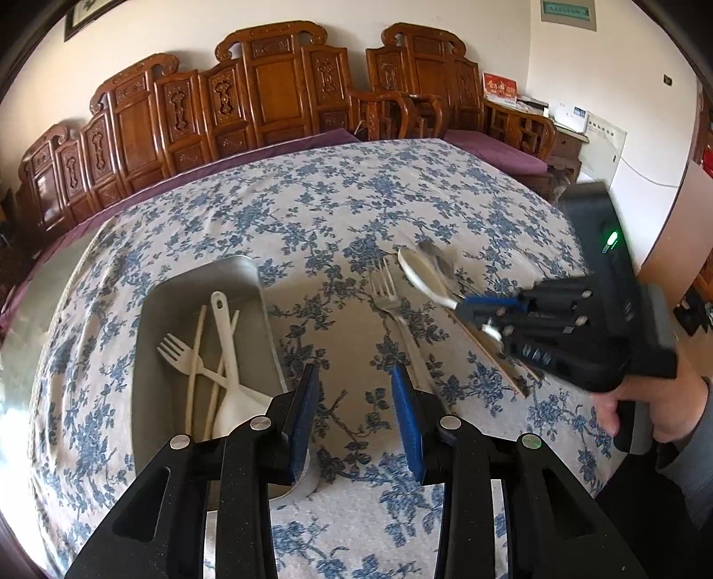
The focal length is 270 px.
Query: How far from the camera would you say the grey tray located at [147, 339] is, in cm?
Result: 19.0 centimeters
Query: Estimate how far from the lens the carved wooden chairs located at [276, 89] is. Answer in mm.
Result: 925 millimeters
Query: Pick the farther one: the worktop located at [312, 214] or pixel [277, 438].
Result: the worktop located at [312, 214]
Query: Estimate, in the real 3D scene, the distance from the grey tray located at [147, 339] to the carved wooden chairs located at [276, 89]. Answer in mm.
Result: 1252 millimeters
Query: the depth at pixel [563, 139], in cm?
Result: 98.2 centimeters
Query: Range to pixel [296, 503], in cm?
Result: 14.8 centimeters
